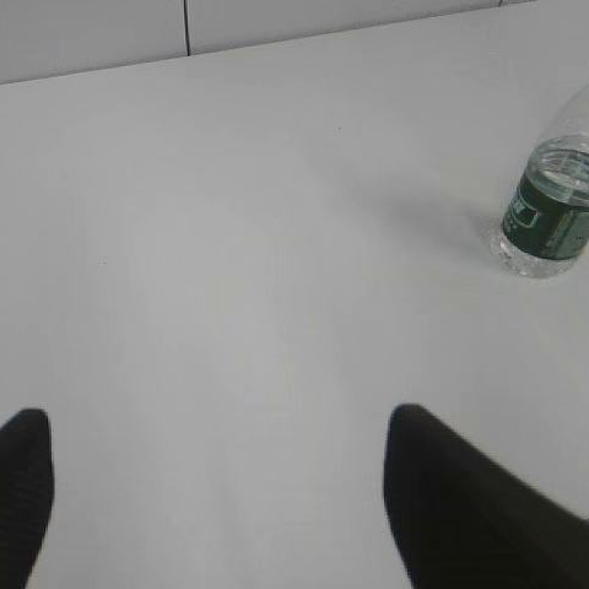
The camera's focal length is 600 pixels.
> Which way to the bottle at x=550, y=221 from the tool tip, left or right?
Right for the bottle at x=550, y=221.
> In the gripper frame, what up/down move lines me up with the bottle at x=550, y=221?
Shift 0.032 meters down.
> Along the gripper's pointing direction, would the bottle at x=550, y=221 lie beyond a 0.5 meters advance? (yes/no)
no
